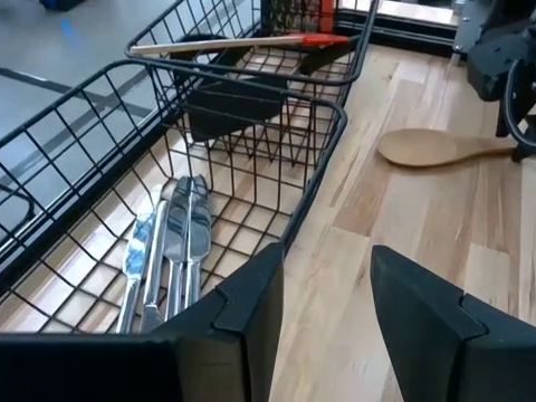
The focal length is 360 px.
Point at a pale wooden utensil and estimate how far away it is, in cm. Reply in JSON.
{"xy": [413, 146], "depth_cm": 42.7}
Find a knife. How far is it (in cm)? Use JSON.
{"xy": [200, 223], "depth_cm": 34.6}
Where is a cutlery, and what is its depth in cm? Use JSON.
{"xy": [139, 243], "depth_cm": 33.4}
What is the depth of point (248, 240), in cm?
34.2
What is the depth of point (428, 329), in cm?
7.0
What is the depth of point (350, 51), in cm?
52.0
